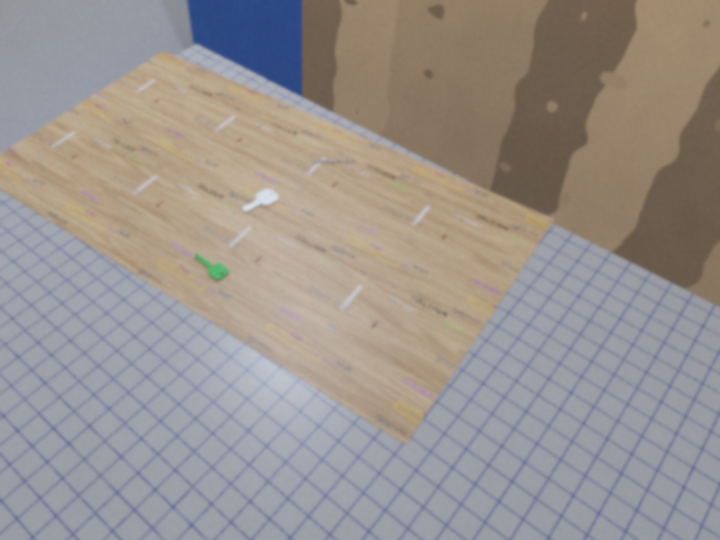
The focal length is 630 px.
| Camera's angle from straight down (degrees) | 41 deg |
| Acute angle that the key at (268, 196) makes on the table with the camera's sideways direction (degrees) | 42 deg |
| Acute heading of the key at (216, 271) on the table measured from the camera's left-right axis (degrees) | 40 deg |
